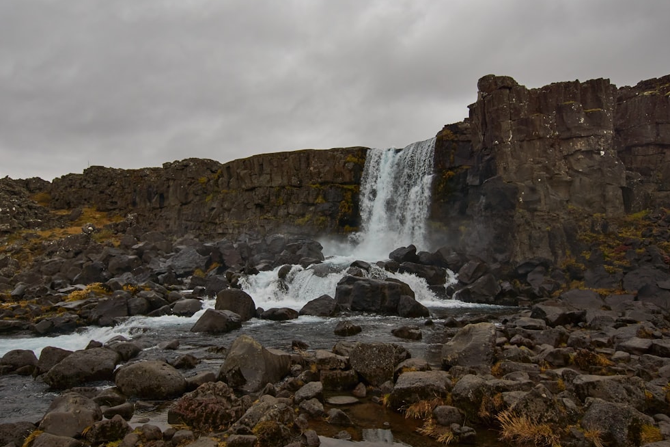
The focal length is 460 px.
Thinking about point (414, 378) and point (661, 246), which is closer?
point (414, 378)

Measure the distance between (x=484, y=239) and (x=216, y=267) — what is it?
22.5 m

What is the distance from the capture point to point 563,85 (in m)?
39.6

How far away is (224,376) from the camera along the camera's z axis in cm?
1172

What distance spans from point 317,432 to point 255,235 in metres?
49.3

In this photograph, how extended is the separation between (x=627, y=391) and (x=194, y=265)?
34.0 meters

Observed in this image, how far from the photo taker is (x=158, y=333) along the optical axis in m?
20.1

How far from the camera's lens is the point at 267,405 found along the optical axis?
8.91 metres

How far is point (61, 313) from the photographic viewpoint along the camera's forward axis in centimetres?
2457

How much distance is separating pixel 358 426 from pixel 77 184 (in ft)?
260

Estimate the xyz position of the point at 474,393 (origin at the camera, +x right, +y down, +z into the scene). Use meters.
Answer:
(2.73, 3.33, 9.07)

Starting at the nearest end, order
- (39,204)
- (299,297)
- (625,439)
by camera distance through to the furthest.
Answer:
(625,439) → (299,297) → (39,204)

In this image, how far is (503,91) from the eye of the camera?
40292mm

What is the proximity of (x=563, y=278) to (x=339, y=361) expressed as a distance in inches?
1028

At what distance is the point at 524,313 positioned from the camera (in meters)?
24.3

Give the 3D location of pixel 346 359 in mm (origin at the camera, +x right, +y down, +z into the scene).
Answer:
(307, 3642, 12292)

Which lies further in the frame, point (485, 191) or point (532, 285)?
point (485, 191)

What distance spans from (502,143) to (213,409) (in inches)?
1440

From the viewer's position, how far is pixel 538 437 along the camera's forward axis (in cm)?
787

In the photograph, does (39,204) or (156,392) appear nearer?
(156,392)

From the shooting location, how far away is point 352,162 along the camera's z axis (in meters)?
54.7

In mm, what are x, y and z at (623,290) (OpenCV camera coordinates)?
(17438, 4039, 28267)

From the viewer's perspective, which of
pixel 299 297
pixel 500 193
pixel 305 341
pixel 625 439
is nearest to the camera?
pixel 625 439
